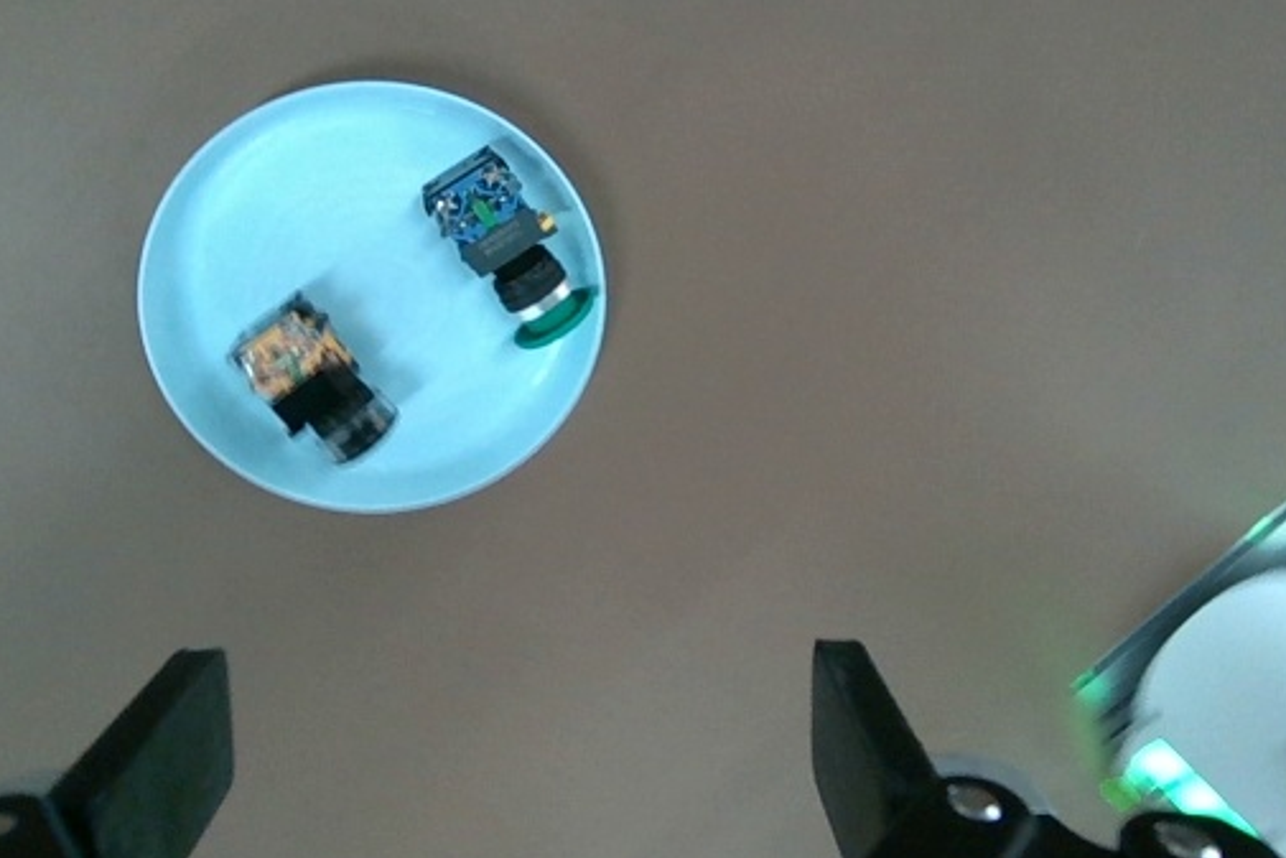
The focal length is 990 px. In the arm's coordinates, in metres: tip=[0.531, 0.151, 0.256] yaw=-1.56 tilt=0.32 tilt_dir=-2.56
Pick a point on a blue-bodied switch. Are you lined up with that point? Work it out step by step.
Blue-bodied switch: at (505, 248)
Going straight down, the gripper lands at: (453, 244)
Offset right in the picture ≈ 0.020 m
Offset up in the picture ≈ -0.002 m
Picture right, in the arm's axes = (cos(yaw), sin(yaw)) = (cos(-1.56), sin(-1.56)) = (0.011, -1.000)
Picture up, in the arm's axes = (-sin(yaw), cos(yaw)) = (1.000, 0.011)
Move = offset right × picture right + offset up × picture up = 0.020 × (0.011, -1.000) + (-0.002) × (1.000, 0.011) = (-0.002, -0.020) m
Target = tip + move = (0.531, 0.151) + (-0.002, -0.020) = (0.529, 0.131) m
Length of the move = √((-0.002)² + (-0.020)²) = 0.02010 m
Lined up (within 0.02 m)? 0.02010 ≥ 0.02, so no
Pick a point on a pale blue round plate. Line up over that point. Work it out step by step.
Pale blue round plate: at (199, 355)
Going straight down, the gripper lands at: (453, 244)
Offset right in the picture ≈ -0.106 m
Offset up in the picture ≈ -0.046 m
Picture right, in the arm's axes = (cos(yaw), sin(yaw)) = (cos(-1.56), sin(-1.56)) = (0.011, -1.000)
Picture up, in the arm's axes = (-sin(yaw), cos(yaw)) = (1.000, 0.011)
Move = offset right × picture right + offset up × picture up = -0.106 × (0.011, -1.000) + (-0.046) × (1.000, 0.011) = (-0.047, 0.105) m
Target = tip + move = (0.531, 0.151) + (-0.047, 0.105) = (0.484, 0.256) m
Length of the move = √((-0.047)² + 0.105²) = 0.115 m
Lined up before the move (within 0.02 m)? 0.115 ≥ 0.02, so no
